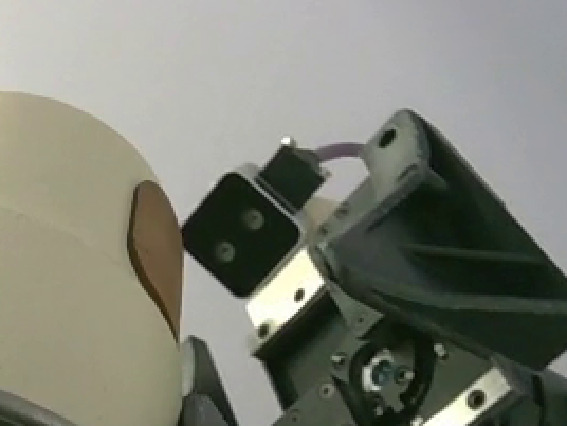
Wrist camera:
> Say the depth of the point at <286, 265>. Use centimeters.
Depth: 32.8 cm.
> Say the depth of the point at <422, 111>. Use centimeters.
Depth: 64.6 cm.
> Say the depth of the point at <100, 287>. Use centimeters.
Depth: 11.7 cm.
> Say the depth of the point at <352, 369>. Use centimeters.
Depth: 27.7 cm.
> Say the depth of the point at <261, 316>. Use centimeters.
Depth: 31.8 cm.
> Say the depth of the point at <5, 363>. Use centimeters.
Depth: 9.6 cm.
